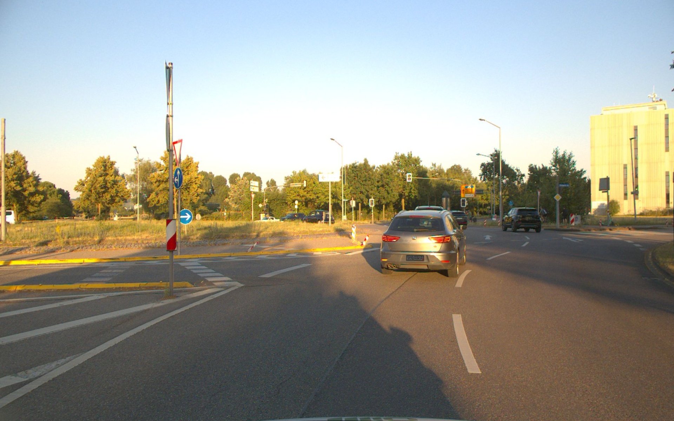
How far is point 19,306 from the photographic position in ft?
27.0

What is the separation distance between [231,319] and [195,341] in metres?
1.15

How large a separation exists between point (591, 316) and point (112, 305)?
702cm

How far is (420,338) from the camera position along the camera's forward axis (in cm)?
667

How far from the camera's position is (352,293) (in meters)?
10.0

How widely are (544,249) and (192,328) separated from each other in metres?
15.7

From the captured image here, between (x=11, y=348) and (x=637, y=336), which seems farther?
(x=637, y=336)

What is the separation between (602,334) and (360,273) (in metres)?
6.49

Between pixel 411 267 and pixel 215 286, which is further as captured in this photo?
pixel 411 267

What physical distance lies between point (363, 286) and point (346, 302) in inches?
74.8

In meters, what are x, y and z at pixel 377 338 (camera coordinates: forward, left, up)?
(6.67, -0.42, -1.48)

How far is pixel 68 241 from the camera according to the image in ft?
64.1

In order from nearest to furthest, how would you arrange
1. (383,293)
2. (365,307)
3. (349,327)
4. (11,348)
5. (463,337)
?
(11,348)
(463,337)
(349,327)
(365,307)
(383,293)

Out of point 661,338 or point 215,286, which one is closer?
point 661,338

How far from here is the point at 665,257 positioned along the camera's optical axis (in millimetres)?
15654

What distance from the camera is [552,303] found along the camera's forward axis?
9.25 metres

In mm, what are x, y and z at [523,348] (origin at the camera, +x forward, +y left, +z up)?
(6409, -2050, -1520)

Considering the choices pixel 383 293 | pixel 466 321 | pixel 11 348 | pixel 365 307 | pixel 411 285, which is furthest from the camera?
pixel 411 285

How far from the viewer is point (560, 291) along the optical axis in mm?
10643

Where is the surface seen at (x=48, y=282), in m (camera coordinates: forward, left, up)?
(10.60, 5.51, -1.35)

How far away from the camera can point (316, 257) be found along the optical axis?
16463 millimetres

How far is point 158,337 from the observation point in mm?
6463

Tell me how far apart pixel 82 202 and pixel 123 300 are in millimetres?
75000
